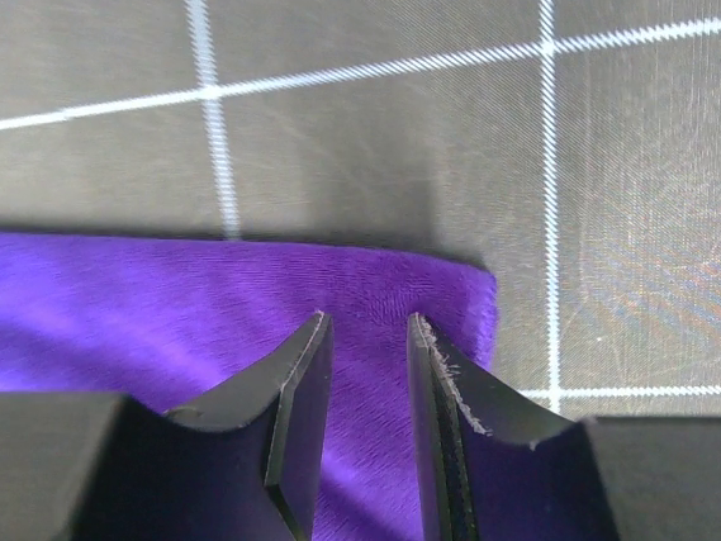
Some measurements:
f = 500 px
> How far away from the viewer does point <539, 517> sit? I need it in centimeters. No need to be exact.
4 cm
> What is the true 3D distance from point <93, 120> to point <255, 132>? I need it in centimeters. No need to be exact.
6 cm
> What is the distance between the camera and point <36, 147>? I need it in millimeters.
178 mm
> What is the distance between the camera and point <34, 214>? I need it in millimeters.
185 mm
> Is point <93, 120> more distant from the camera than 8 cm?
Yes
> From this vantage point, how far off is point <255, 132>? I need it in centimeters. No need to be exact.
16 cm
